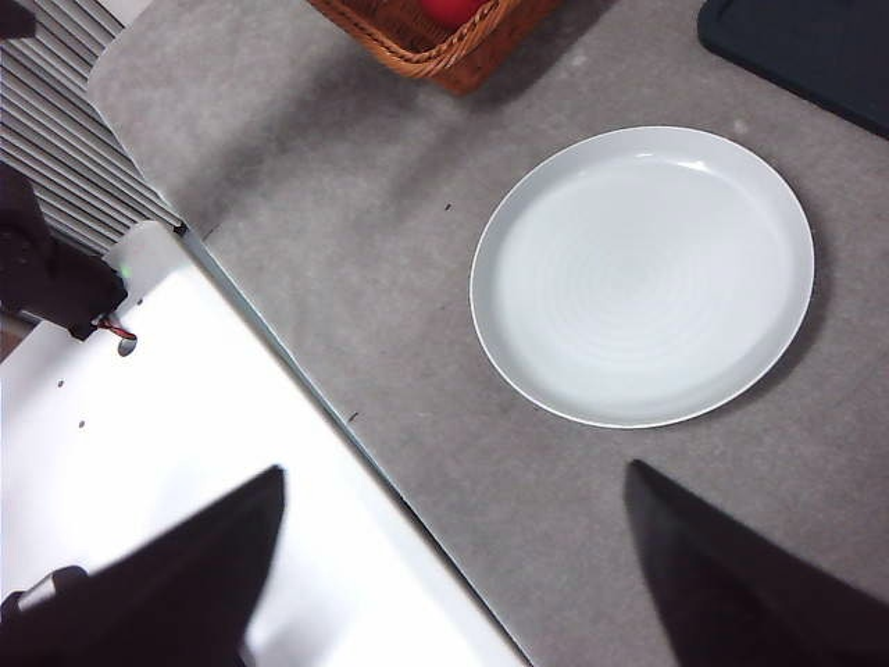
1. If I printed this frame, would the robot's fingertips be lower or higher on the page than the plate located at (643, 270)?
lower
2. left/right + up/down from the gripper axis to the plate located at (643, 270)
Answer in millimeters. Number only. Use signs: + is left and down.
-109, 26
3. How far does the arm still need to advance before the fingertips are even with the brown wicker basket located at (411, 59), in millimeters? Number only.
344
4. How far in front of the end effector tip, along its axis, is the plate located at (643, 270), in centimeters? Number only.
24.7
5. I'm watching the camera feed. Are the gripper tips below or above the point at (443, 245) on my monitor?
below
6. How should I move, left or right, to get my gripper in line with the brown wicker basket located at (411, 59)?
left
